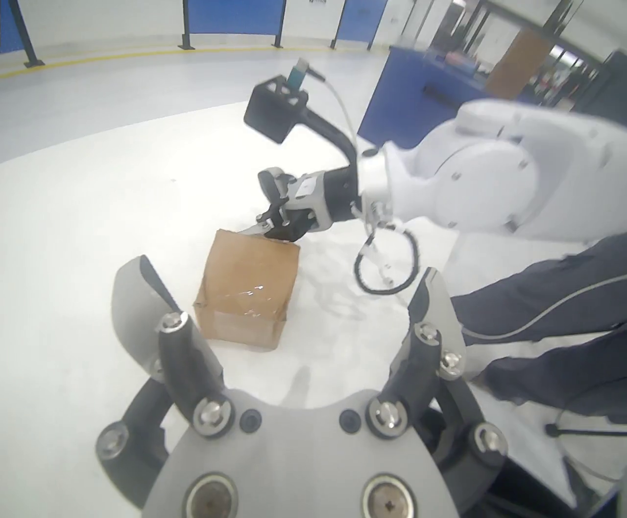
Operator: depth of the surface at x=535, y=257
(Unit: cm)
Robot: 169.7cm.
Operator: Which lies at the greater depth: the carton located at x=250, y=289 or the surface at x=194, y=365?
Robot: The carton located at x=250, y=289.
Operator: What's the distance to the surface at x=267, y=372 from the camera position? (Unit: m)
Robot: 0.235m.
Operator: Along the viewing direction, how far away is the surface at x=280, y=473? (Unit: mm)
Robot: 49mm.
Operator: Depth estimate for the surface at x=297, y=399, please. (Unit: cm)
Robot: 22.7cm.
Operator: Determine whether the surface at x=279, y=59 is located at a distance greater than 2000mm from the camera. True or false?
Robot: True.
